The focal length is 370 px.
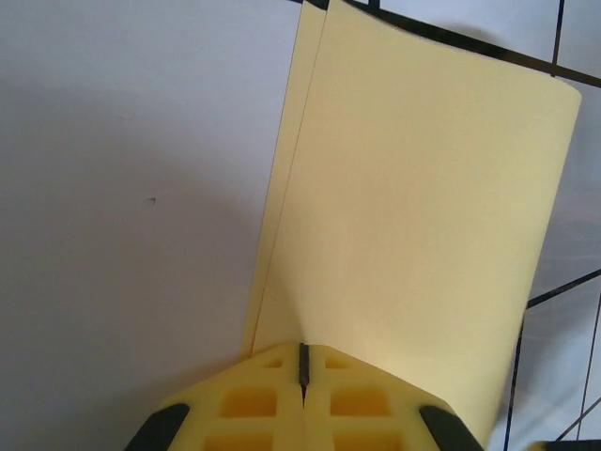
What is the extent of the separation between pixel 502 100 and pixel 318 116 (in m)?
0.081

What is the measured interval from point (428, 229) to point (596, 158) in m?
0.134

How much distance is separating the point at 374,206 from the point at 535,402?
16.8 cm

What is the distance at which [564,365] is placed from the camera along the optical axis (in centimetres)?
20.7

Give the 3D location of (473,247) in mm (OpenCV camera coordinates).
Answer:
(63, 7, 133)

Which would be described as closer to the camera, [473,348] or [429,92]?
[429,92]

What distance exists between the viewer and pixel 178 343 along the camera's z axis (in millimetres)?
77

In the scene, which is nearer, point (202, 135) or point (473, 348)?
point (202, 135)

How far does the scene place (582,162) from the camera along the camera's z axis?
177 mm

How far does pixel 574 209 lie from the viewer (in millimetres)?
180

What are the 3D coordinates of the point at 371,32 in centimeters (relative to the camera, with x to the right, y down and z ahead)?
(1.8, -4.8, 9.2)

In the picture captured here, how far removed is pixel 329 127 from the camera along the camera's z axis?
8.9cm

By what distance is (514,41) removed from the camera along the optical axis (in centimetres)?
12.8

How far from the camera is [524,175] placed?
0.476 ft

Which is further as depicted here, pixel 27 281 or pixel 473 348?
pixel 473 348

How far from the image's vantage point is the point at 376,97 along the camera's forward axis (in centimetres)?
9.5

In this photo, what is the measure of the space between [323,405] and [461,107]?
0.097 meters
